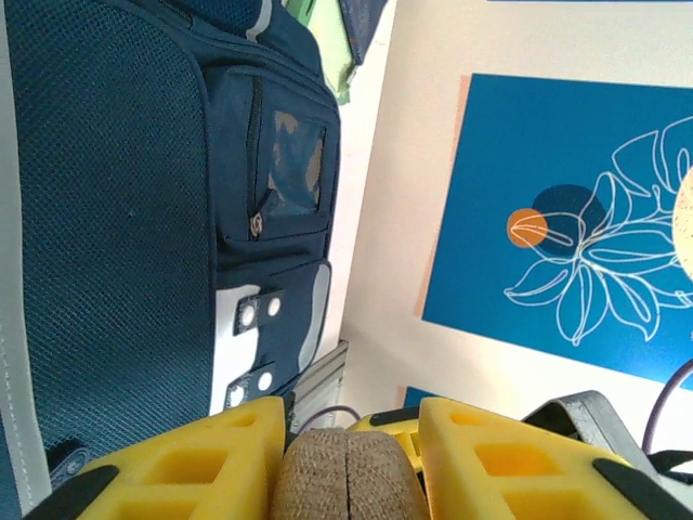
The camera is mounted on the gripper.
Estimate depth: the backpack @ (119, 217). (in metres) 0.181 m from the camera.
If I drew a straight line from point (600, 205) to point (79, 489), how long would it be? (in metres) Looks like 0.721 m.
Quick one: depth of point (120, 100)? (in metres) 0.169 m.
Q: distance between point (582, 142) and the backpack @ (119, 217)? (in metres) Roughly 0.663 m in a straight line.
